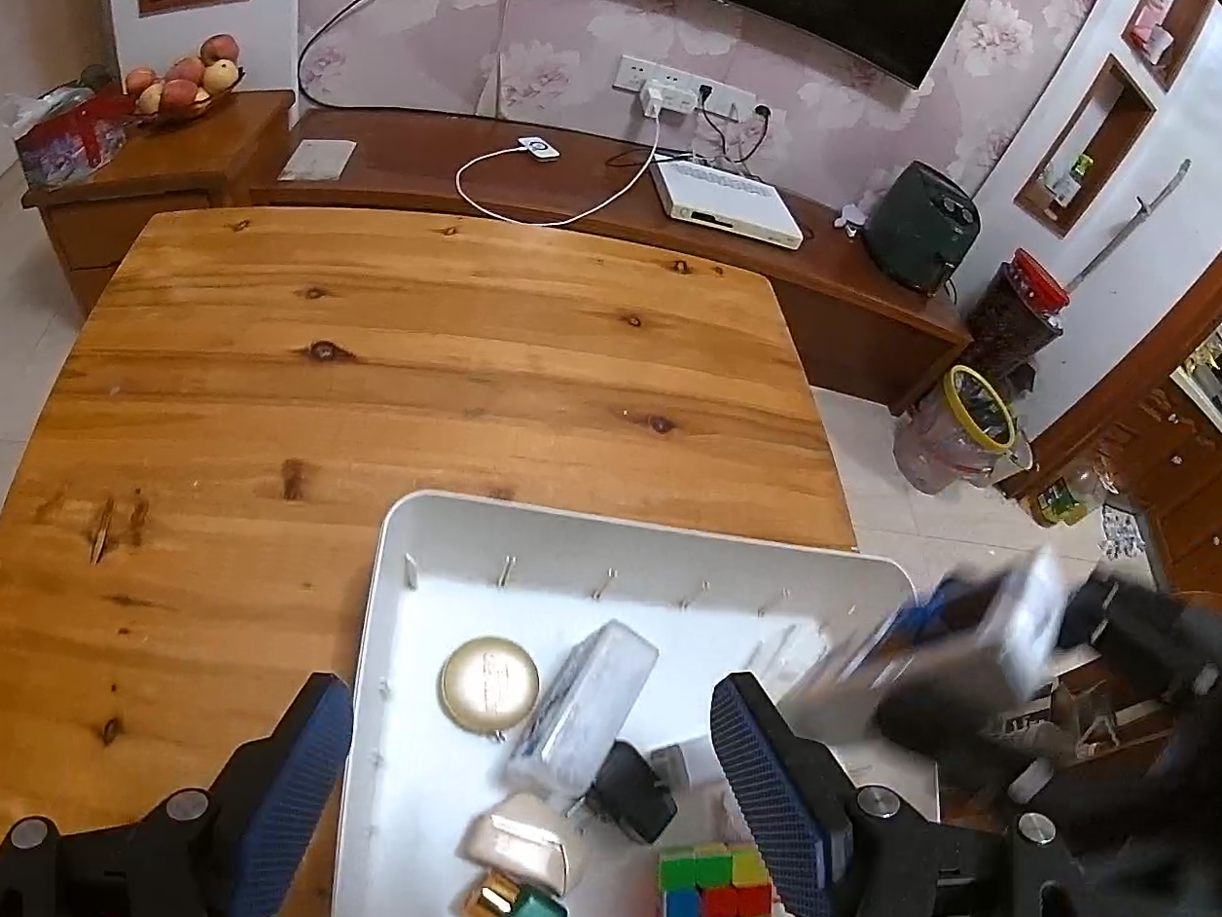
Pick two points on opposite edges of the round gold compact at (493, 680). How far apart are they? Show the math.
Real size ~ 5.2 cm
Opposite edges: (453, 720), (524, 650)
Size in pixels = sqrt((524 - 453)**2 + (720 - 650)**2) = 100 px
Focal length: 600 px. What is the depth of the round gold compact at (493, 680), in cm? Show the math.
Depth = focal length * real size / size in pixels = 600 * 5.2 / 100 = 31.2 cm
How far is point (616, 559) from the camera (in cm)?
30.8
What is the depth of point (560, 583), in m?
0.333
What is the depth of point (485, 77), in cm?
103.6
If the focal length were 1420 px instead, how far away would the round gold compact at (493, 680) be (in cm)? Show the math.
Depth = focal length * real size / size in pixels = 1420 * 5.2 / 100 = 73.8 cm
